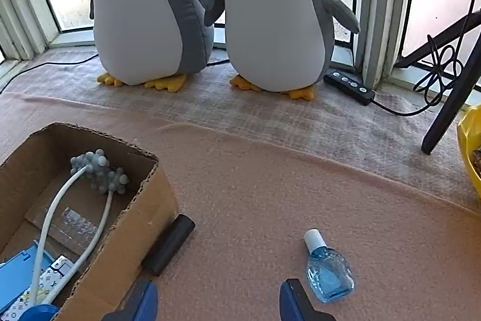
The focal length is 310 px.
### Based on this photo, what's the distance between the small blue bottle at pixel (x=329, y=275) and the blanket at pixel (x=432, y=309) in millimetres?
92 mm

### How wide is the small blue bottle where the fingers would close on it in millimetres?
29 mm

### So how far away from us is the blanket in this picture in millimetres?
184 mm

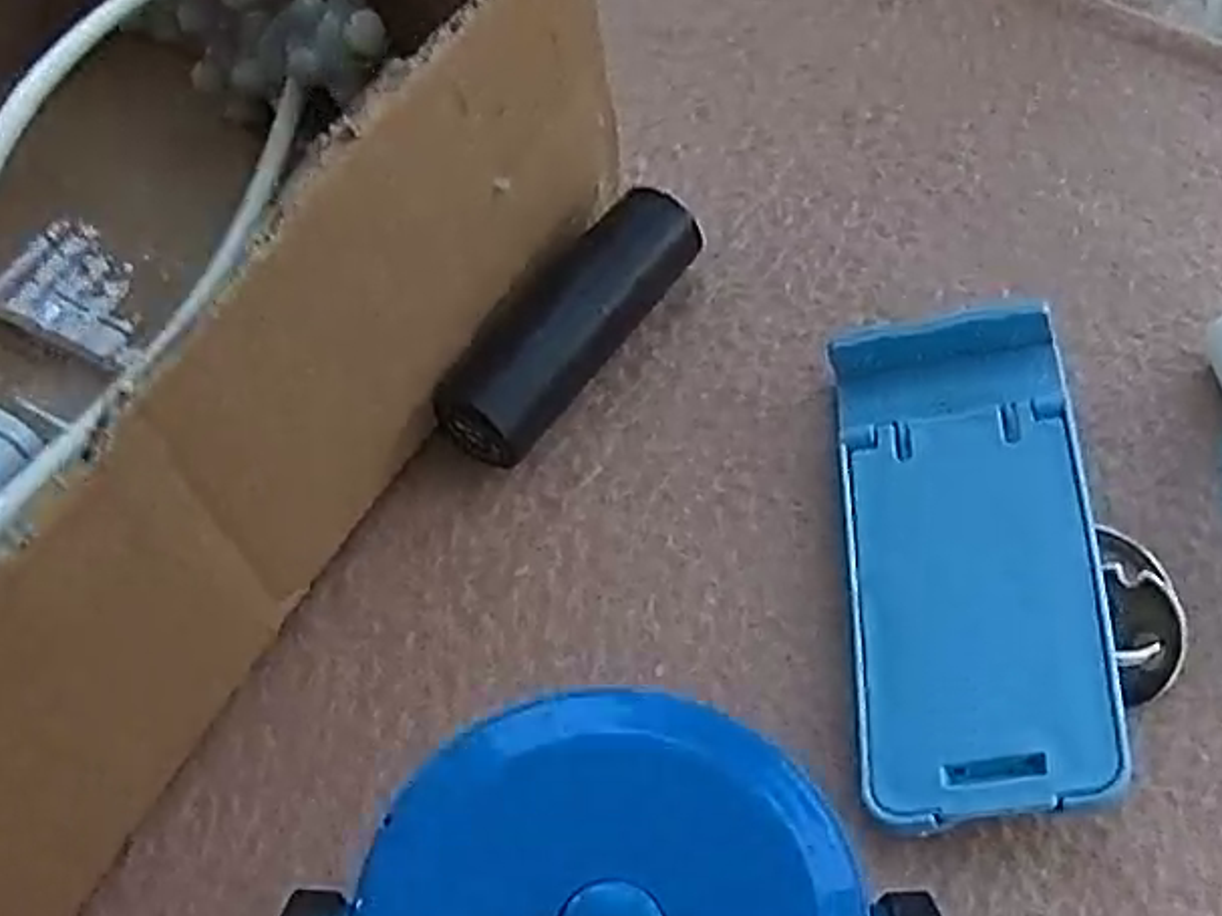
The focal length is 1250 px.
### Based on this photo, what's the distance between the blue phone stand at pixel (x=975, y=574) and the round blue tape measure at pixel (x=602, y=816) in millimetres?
80 mm

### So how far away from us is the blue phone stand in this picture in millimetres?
168 mm

